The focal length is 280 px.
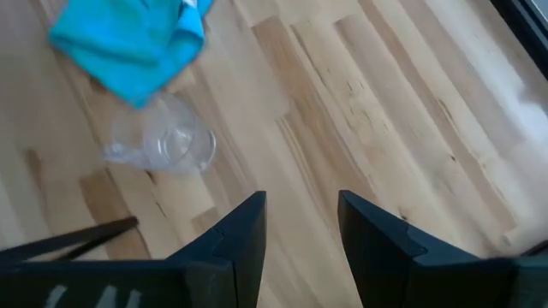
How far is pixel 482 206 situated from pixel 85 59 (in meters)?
0.50

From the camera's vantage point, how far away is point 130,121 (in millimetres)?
332

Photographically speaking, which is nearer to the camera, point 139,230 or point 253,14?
point 139,230

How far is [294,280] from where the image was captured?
30.6 centimetres

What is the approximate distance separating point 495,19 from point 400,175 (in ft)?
0.76

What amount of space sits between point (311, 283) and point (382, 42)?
0.971ft

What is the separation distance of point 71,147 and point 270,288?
285 millimetres

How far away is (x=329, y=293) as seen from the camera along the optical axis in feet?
1.00

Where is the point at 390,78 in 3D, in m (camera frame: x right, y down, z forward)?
(0.134, -0.093, 0.334)

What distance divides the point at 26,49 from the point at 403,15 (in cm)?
47.3

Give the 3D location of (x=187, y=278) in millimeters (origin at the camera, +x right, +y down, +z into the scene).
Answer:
(-12, 16, 36)

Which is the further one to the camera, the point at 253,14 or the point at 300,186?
the point at 253,14

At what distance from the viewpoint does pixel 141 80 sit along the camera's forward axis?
0.33 meters

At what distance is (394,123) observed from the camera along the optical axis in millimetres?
327

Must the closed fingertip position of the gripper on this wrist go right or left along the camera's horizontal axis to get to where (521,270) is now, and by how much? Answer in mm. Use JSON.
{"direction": "right", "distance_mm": 21}

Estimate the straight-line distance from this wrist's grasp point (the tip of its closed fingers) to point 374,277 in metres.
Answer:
0.04

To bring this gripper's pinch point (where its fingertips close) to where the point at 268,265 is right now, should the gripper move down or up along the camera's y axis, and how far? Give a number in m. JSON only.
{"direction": "down", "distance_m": 0.103}

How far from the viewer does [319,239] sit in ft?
1.02

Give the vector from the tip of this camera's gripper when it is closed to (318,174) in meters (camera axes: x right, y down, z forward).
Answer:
(0.035, 0.002, 0.212)

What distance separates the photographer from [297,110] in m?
0.33

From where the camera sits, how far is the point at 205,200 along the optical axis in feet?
1.04

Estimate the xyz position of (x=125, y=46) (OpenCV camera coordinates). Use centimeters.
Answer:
(-18.4, -13.1, 33.1)

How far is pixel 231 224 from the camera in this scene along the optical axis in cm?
7.6

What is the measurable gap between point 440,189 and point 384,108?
0.370 feet
